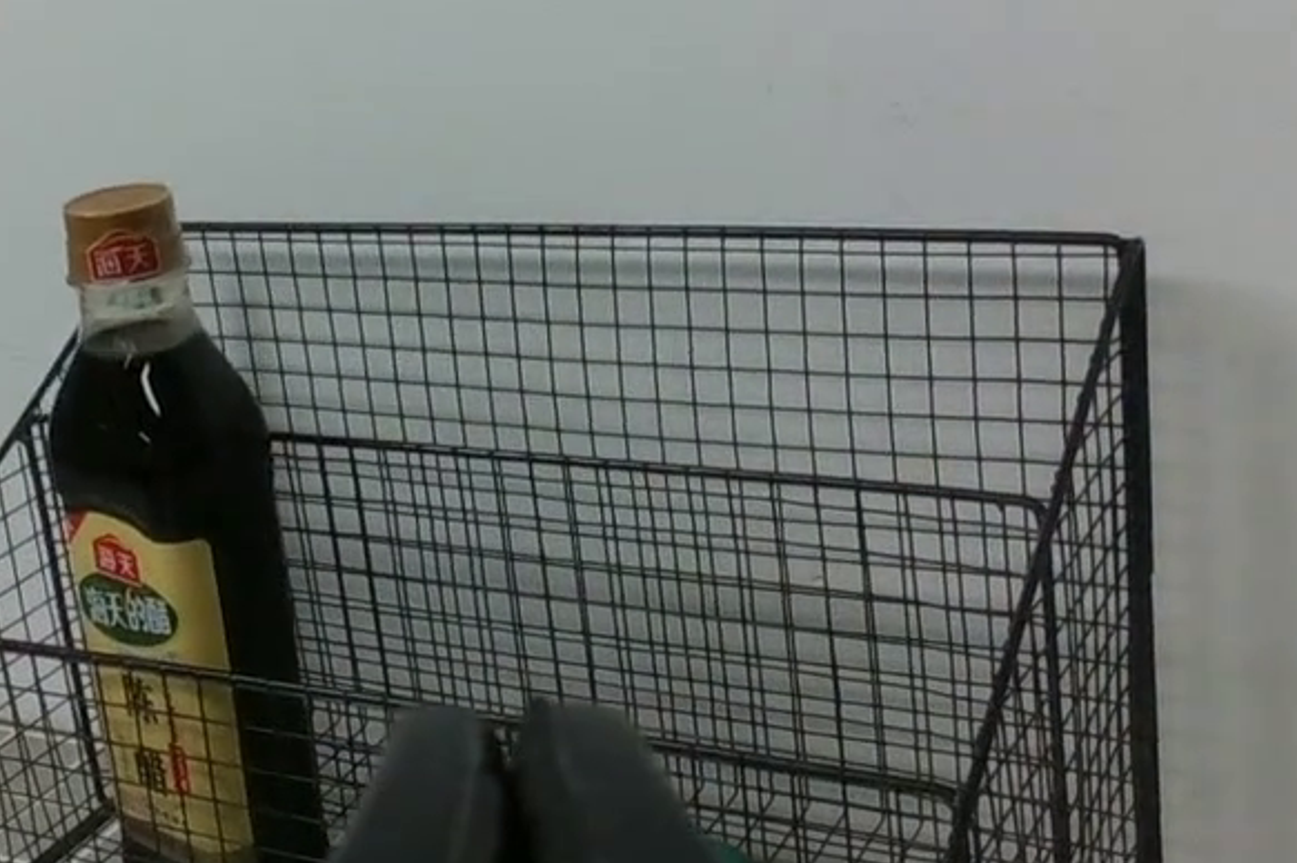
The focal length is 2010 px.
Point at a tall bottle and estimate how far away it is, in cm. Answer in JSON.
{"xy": [159, 439], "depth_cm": 58.9}
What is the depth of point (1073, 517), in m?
0.513
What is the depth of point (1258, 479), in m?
0.545
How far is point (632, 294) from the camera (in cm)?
60.8
